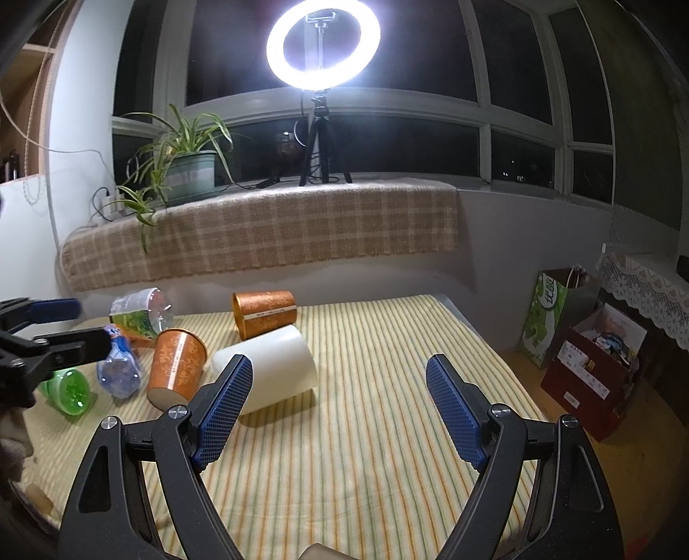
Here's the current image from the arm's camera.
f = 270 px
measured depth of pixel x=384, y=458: 194 millimeters.
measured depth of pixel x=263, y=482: 172 millimeters.
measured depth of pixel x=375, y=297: 513 millimeters.
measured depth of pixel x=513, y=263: 531 millimeters.
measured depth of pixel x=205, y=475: 168 millimeters.
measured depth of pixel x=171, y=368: 226 millimeters.
